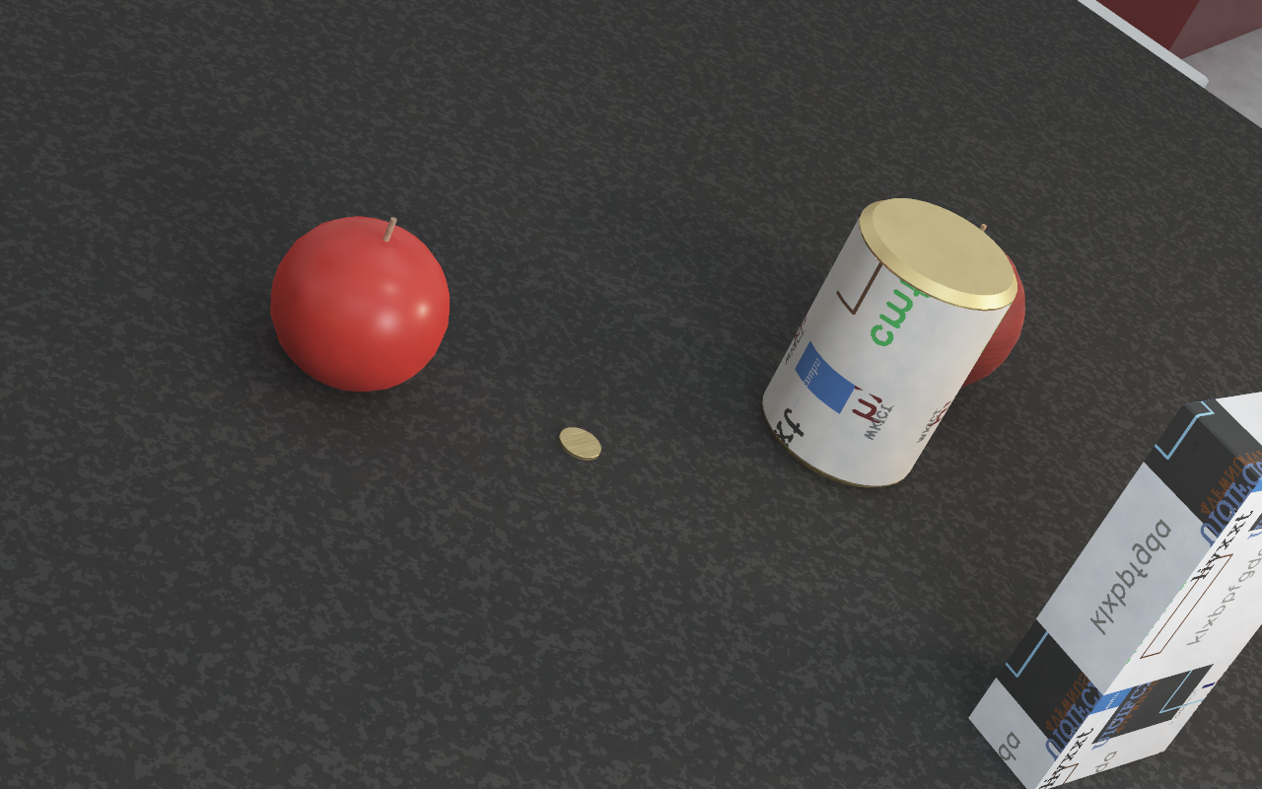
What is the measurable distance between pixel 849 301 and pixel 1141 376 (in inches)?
11.18

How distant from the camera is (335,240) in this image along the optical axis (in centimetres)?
85.2

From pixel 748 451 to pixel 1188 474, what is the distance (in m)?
0.23

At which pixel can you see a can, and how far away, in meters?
(888, 342), 0.920 meters

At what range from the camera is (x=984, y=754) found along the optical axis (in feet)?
2.82

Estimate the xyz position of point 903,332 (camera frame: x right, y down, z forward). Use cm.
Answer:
(11.3, -2.6, 91.6)

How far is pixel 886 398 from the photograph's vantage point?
934 mm

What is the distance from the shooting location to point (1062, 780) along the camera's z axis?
33.89 inches

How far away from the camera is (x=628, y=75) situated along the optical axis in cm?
118.9

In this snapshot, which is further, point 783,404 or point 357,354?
point 783,404

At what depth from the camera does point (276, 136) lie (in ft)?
3.31

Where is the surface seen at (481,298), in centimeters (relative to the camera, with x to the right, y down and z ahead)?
(-6.6, -4.2, 97.1)

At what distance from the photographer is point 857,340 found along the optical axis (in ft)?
3.04

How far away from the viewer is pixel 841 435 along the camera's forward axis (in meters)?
0.95

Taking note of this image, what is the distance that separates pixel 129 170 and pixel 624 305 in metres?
0.23

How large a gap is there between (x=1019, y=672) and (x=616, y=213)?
335mm

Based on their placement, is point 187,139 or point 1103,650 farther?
point 187,139
